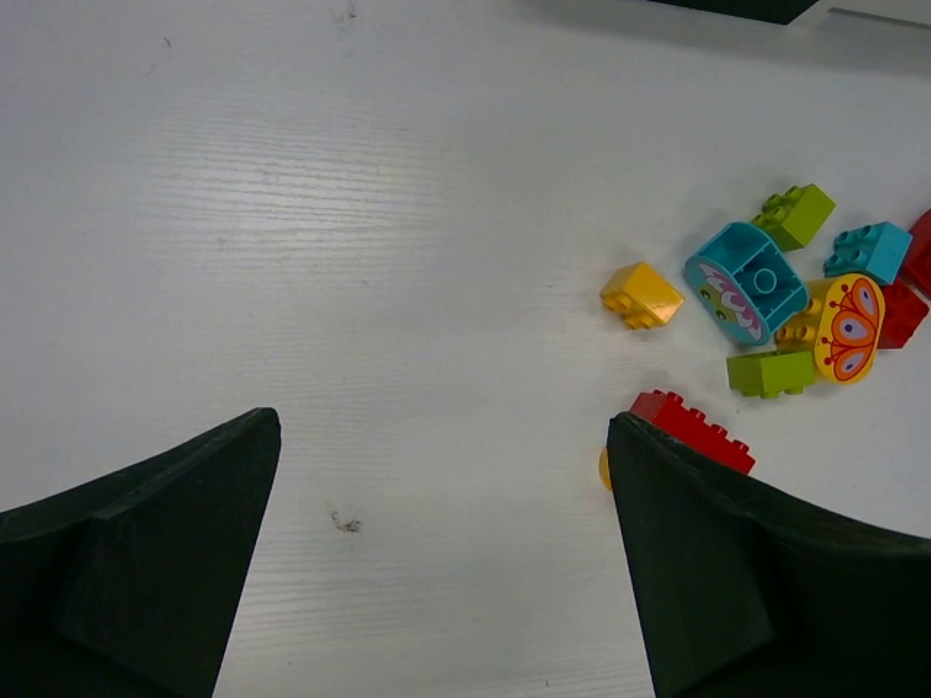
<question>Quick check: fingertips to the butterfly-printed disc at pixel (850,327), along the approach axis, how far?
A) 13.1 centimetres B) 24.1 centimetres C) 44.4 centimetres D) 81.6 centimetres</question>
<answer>A) 13.1 centimetres</answer>
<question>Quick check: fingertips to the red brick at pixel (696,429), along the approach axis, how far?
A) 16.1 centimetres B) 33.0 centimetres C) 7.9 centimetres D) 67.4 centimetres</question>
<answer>C) 7.9 centimetres</answer>
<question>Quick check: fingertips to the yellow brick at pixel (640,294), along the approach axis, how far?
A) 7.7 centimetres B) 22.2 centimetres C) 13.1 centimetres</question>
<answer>C) 13.1 centimetres</answer>
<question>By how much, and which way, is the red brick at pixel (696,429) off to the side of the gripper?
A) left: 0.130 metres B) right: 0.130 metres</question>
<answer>B) right: 0.130 metres</answer>
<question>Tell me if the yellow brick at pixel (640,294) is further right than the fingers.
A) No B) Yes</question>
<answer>B) Yes</answer>
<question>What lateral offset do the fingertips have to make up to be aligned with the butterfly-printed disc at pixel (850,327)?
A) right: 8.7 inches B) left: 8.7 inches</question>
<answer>A) right: 8.7 inches</answer>
